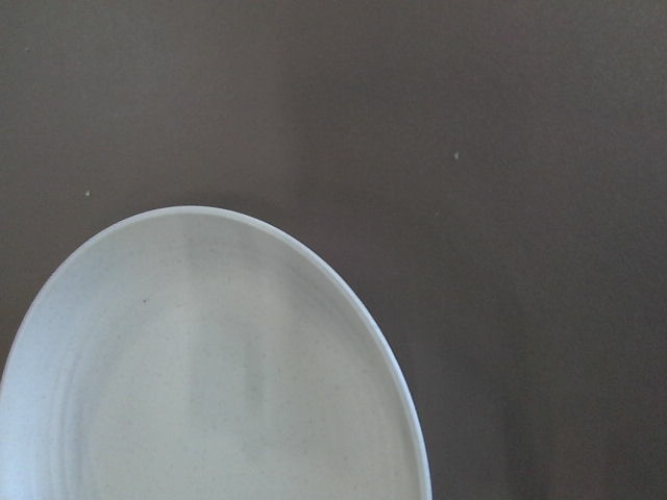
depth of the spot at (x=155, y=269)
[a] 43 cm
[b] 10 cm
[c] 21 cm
[c]
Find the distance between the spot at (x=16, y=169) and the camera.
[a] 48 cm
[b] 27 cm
[b]
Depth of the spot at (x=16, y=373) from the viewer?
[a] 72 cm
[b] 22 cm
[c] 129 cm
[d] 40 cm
[b]
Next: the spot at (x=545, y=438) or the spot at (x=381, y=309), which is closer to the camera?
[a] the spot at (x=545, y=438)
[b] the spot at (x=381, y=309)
[a]
